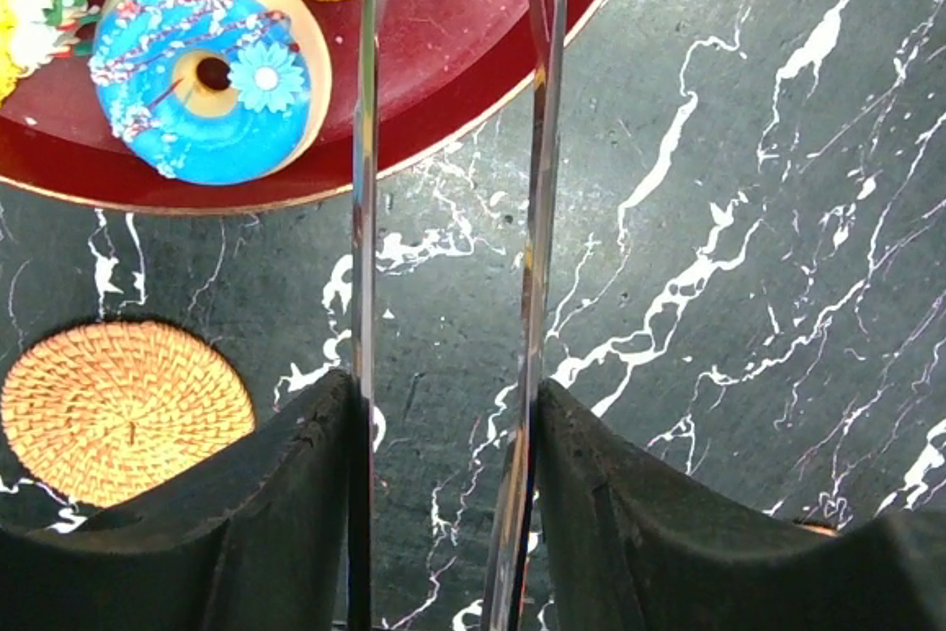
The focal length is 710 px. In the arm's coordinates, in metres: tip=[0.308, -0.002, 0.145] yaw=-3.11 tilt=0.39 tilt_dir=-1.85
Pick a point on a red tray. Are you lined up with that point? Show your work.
Red tray: at (476, 69)
Going straight down, the gripper lands at: (402, 183)
Gap right in the image ~ 0.025 m
Gap up in the image ~ 0.042 m
Image right, in the arm's axes = (cos(yaw), sin(yaw)) = (cos(-3.11), sin(-3.11)) = (-1.000, -0.032)
Image up, in the arm's axes = (-sin(yaw), cos(yaw)) = (0.032, -1.000)
Move = gap right * image right + gap up * image up = 0.025 * (-1.000, -0.032) + 0.042 * (0.032, -1.000) = (-0.024, -0.043) m
New position = tip + move = (0.308, -0.002) + (-0.024, -0.043) = (0.284, -0.045) m
Distance to move = sqrt((-0.024)**2 + (-0.043)**2) = 0.049 m
Lined up (within 0.02 m)? 0.049 >= 0.02, so no
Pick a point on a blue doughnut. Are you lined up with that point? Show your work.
Blue doughnut: at (201, 76)
Going straight down, the gripper lands at: (402, 183)
Gap right in the image ~ -0.063 m
Gap up in the image ~ 0.043 m
Image right, in the arm's axes = (cos(yaw), sin(yaw)) = (cos(-3.11), sin(-3.11)) = (-1.000, -0.032)
Image up, in the arm's axes = (-sin(yaw), cos(yaw)) = (0.032, -1.000)
Move = gap right * image right + gap up * image up = -0.063 * (-1.000, -0.032) + 0.043 * (0.032, -1.000) = (0.064, -0.041) m
New position = tip + move = (0.308, -0.002) + (0.064, -0.041) = (0.372, -0.043) m
Distance to move = sqrt(0.064**2 + (-0.041)**2) = 0.076 m
Lined up (within 0.02 m)? 0.076 >= 0.02, so no
